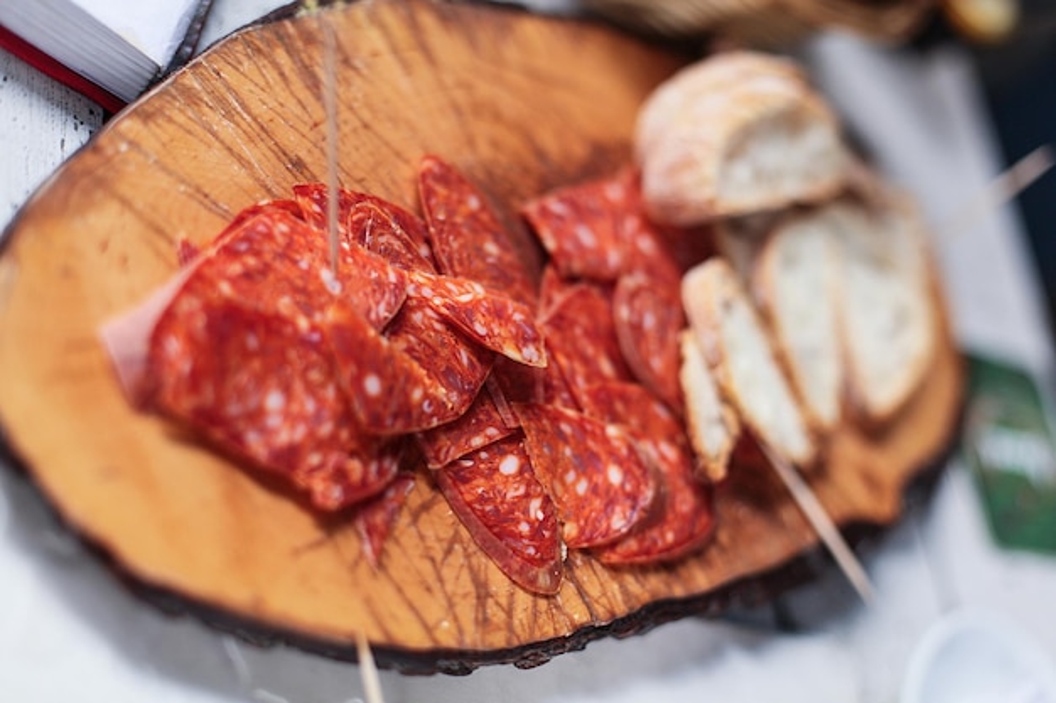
(1) Give me a length estimate for the salami slice seen at column 264, row 397.
Options: 8.0 cm | 17.0 cm
Solution: 8.0 cm
(2) What is the depth value of the salami slice seen at column 264, row 397?
Options: 16.8 cm | 10.8 cm | 40.8 cm | 26.2 cm
Solution: 40.8 cm
(3) distance camera the wooden skewer seen at column 329, row 132
Options: 42.8 cm | 71.1 cm
Solution: 42.8 cm
